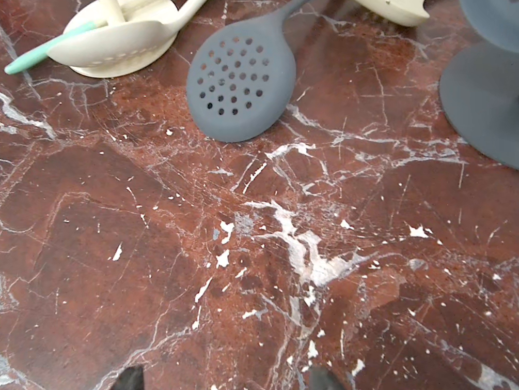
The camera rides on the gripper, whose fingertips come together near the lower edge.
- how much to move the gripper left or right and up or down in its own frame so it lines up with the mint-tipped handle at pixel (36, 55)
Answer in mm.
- Left: 208 mm and up: 34 mm.
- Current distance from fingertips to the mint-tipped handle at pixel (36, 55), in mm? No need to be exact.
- 397 mm.
